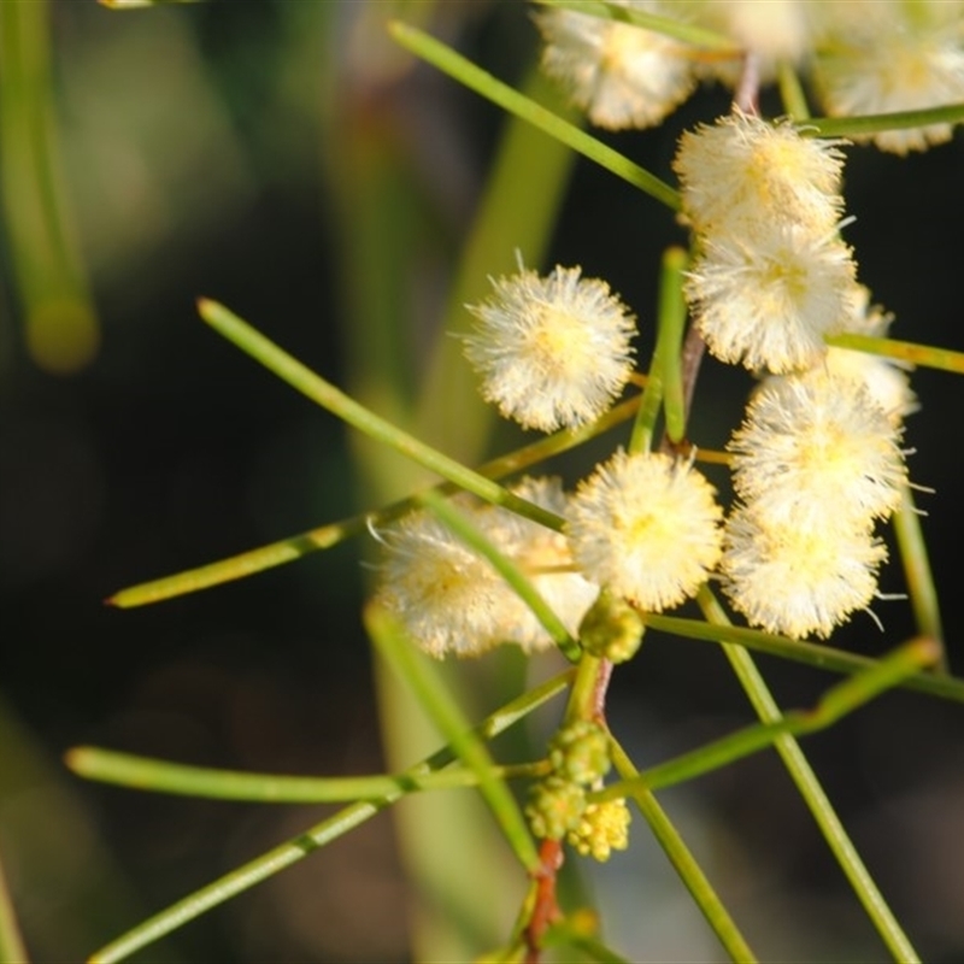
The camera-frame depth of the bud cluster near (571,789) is 10.4 cm.
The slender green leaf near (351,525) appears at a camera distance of 11.4 cm.
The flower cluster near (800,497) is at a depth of 11.3 cm.
